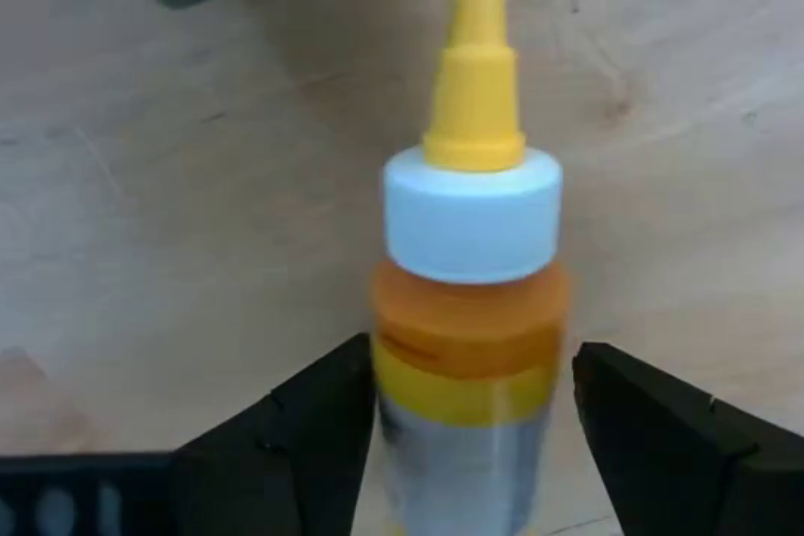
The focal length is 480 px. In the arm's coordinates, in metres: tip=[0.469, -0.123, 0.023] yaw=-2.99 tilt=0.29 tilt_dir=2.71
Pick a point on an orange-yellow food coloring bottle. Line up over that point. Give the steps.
Orange-yellow food coloring bottle: pixel (466, 311)
Where the gripper would land: (478, 356)
Error right in the image ≈ -0.010 m
Error up in the image ≈ 0.027 m
Image right, in the arm's axes = (cos(yaw), sin(yaw)) = (cos(-2.99), sin(-2.99)) = (-0.989, -0.151)
Image up, in the arm's axes = (-sin(yaw), cos(yaw)) = (0.151, -0.989)
Move = error right × image right + error up × image up = -0.010 × (-0.989, -0.151) + 0.027 × (0.151, -0.989) = (0.014, -0.025) m
New position = tip + move = (0.469, -0.123) + (0.014, -0.025) = (0.483, -0.148) m
Length of the move = √(0.014² + (-0.025)²) = 0.029 m
Lined up already (within 0.02 m)? 0.029 ≥ 0.02, so no
